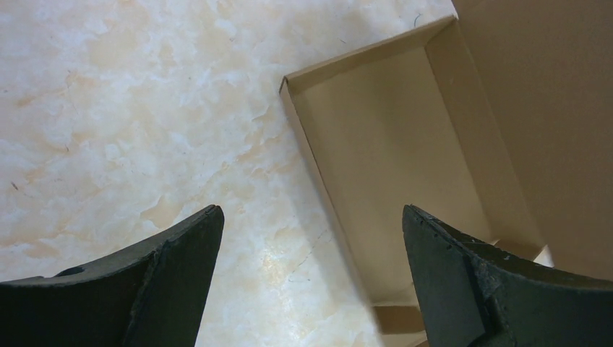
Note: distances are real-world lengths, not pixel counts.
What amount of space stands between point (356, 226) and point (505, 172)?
0.166 metres

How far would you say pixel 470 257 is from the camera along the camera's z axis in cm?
8.5

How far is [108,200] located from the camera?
12.14 inches

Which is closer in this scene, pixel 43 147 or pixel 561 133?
pixel 561 133

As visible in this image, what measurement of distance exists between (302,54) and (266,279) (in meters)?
0.254

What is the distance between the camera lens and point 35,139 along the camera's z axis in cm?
29.9

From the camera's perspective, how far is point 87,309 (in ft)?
0.197

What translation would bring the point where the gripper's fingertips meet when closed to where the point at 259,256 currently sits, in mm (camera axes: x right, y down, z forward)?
(-56, 70, 184)

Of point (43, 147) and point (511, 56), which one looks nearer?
point (511, 56)

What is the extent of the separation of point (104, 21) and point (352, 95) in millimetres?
273

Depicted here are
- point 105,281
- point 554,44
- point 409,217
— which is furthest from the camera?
point 554,44

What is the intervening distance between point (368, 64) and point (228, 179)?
0.207m

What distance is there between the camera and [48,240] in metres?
0.296

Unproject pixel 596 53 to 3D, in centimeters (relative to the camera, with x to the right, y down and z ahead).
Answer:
(19.8, -8.3, 21.5)

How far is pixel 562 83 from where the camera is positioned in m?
0.240

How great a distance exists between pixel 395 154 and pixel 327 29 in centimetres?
16.8

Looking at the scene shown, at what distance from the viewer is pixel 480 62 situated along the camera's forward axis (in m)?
0.310

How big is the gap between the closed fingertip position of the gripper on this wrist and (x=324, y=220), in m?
0.204

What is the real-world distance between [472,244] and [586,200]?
227 millimetres

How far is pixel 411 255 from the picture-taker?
0.437 ft

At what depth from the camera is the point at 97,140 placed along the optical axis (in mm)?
310

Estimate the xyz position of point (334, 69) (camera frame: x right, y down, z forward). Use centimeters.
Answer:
(2.4, -11.2, 33.4)

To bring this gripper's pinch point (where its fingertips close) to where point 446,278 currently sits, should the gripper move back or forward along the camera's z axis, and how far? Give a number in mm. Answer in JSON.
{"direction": "back", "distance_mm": 50}

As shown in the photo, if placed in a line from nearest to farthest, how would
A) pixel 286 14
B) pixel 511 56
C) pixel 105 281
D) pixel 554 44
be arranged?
pixel 105 281 < pixel 554 44 < pixel 511 56 < pixel 286 14

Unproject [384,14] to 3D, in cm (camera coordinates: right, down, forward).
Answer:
(9.1, -19.6, 38.3)

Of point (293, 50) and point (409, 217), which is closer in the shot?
point (409, 217)

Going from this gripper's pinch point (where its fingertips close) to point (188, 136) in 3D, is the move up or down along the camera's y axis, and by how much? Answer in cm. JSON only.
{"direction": "up", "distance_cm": 5.8}
